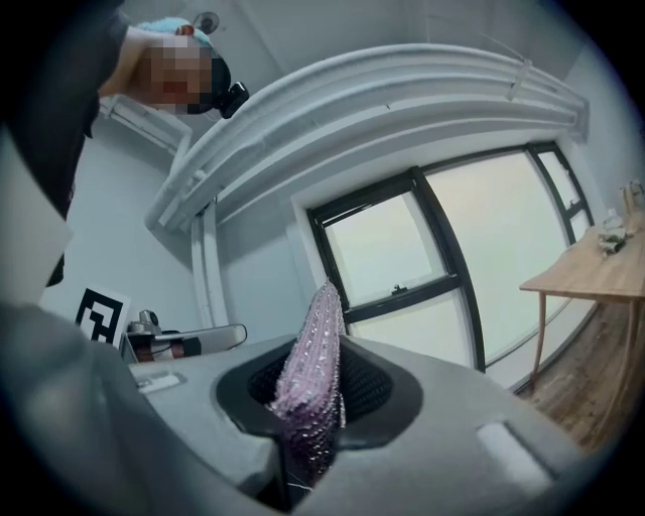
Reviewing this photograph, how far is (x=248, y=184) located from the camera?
1027 mm

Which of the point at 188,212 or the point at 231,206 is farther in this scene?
the point at 231,206

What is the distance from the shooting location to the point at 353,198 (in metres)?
1.150

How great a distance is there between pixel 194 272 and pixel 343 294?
1.138 metres

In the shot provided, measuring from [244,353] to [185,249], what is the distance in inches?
65.58

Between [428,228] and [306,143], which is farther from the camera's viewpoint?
[428,228]

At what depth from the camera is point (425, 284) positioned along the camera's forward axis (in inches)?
37.50

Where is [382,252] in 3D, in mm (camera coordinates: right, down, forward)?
(443, -47, 1109)

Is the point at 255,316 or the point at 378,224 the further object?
the point at 378,224

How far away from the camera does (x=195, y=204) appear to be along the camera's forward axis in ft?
2.874

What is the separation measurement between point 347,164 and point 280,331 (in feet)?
3.826

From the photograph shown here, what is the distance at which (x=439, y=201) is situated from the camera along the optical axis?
38.15 inches

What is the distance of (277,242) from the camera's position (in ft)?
3.230

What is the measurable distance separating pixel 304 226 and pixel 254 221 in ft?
1.305

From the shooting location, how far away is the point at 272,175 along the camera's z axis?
3.392 feet

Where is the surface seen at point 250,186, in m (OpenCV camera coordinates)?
(-0.575, -0.560, 1.051)

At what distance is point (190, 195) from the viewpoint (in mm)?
840

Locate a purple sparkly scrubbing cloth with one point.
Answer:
(316, 375)
